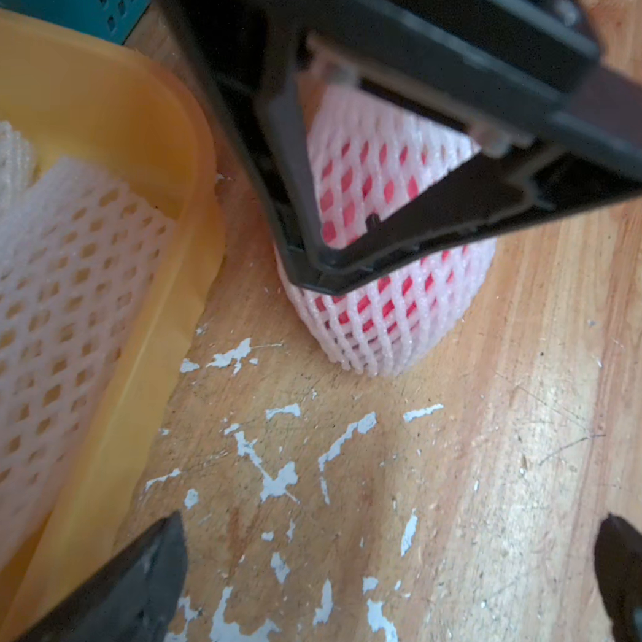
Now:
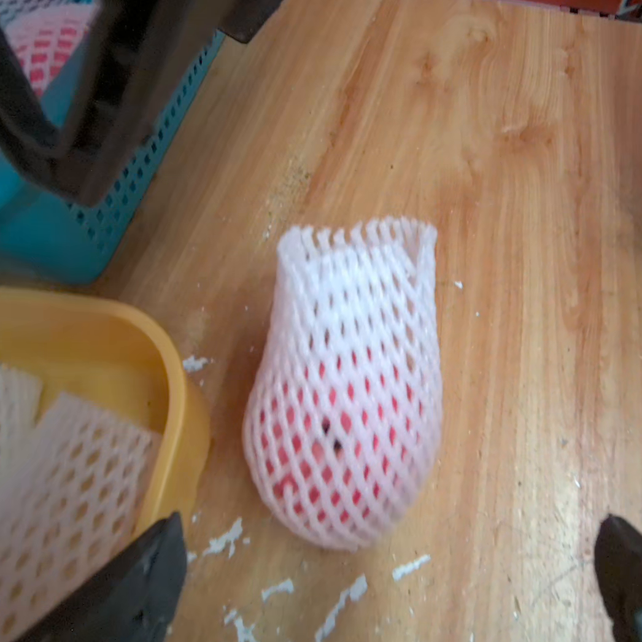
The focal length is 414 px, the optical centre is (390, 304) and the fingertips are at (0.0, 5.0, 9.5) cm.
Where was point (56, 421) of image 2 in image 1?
[56, 181]
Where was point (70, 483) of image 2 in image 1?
[71, 245]
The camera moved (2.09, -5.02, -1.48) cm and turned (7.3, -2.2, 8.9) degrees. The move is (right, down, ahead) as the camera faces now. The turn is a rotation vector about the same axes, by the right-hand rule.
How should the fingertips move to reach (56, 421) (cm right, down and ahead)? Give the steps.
In image 1: (56, 181)
Lens distortion: small, but non-square pixels can throw off triangulation
Estimated depth ≈ 17.5 cm
Right of the camera ≈ -14.2 cm
Down from the camera ≈ 4.7 cm
Offset = (right, down, depth) − fingertips = (-14.2, 4.7, 17.5) − (0.0, 5.0, 9.5) = (-14.2, -0.3, 8.0) cm
Between the fingers? no
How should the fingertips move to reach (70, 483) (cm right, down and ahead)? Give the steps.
In image 1: (71, 245)
Lens distortion: small, but non-square pixels can throw off triangulation
Estimated depth ≈ 16.3 cm
Right of the camera ≈ -12.7 cm
Down from the camera ≈ 6.7 cm
Offset = (right, down, depth) − fingertips = (-12.7, 6.7, 16.3) − (0.0, 5.0, 9.5) = (-12.7, 1.7, 6.8) cm
Between the fingers? no
